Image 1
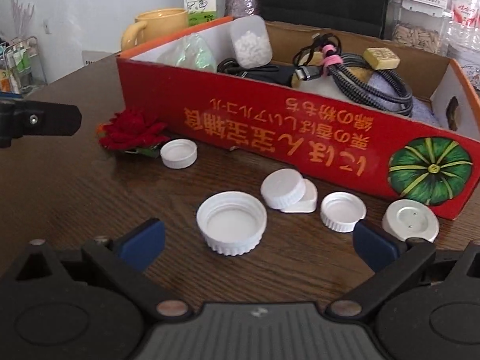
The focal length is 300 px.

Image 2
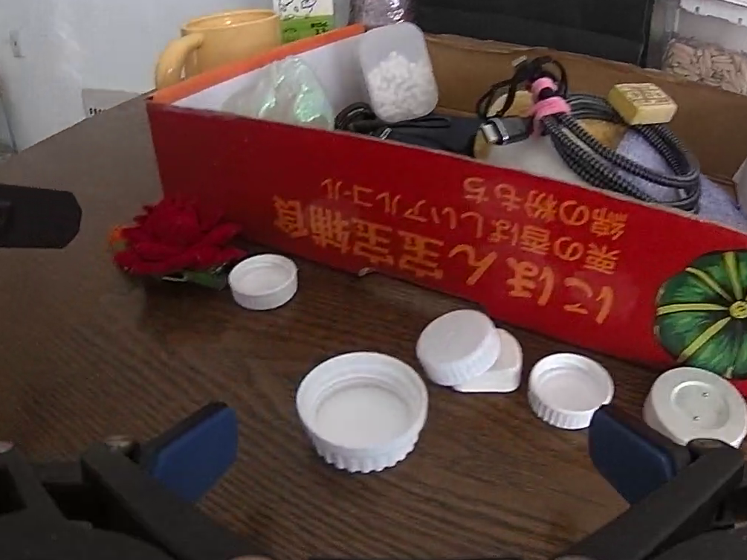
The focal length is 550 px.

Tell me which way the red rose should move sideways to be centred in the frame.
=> right
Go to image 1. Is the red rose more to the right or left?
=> left
